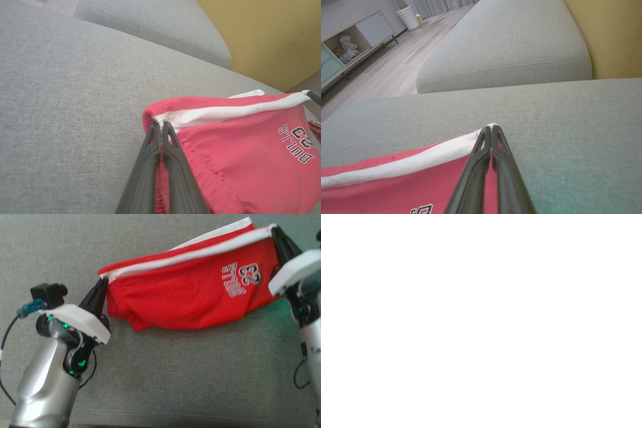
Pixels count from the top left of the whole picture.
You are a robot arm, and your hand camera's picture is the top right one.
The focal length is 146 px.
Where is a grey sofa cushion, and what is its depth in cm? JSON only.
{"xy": [507, 44], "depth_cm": 42.0}
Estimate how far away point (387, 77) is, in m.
1.527
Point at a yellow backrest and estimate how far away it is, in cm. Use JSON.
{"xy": [635, 35], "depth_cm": 25.2}
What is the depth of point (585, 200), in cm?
12.1
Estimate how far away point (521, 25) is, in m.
0.471
